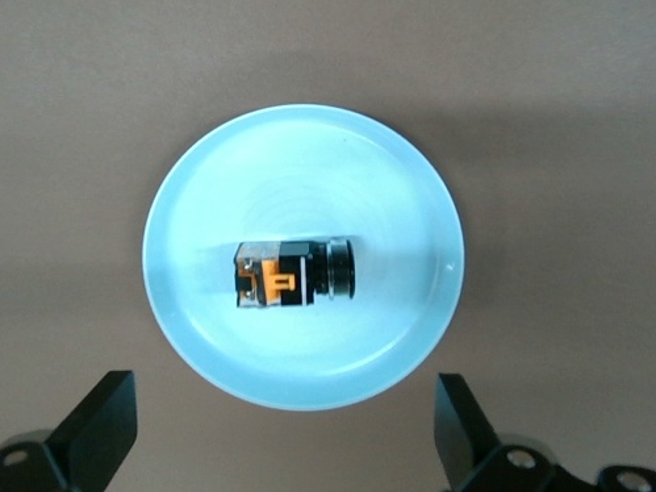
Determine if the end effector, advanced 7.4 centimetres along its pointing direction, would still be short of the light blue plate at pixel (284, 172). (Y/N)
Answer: Y
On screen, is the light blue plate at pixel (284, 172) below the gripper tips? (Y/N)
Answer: N
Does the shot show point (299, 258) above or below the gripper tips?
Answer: above
